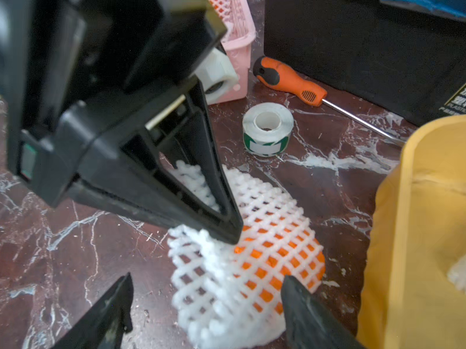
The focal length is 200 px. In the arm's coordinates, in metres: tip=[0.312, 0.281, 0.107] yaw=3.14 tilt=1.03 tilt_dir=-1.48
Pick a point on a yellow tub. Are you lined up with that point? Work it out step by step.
Yellow tub: pixel (431, 198)
Spot straight below the gripper: (206, 285)
Offset right in the image ≈ 0.190 m
Offset up in the image ≈ 0.069 m
Image right, in the arm's axes = (cos(yaw), sin(yaw)) = (cos(3.14), sin(3.14)) = (-1.000, 0.002)
Image up, in the arm's axes = (-sin(yaw), cos(yaw)) = (-0.002, -1.000)
Move = offset right × image right + offset up × image up = 0.190 × (-1.000, 0.002) + 0.069 × (-0.002, -1.000) = (-0.190, -0.069) m
Target = tip + move = (0.312, 0.281) + (-0.190, -0.069) = (0.122, 0.212) m
Distance to move = √((-0.190)² + (-0.069)²) = 0.202 m
Lined up (within 0.02 m)? 0.202 ≥ 0.02, so no
